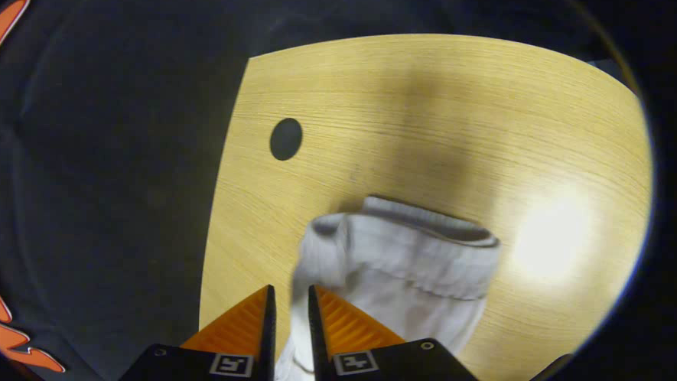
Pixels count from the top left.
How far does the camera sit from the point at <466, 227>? 20.0 cm
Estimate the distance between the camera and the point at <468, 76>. 19.7 cm
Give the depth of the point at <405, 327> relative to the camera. 15.7 cm
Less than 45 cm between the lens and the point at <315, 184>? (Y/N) Y
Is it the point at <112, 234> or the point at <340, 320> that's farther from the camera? the point at <112, 234>
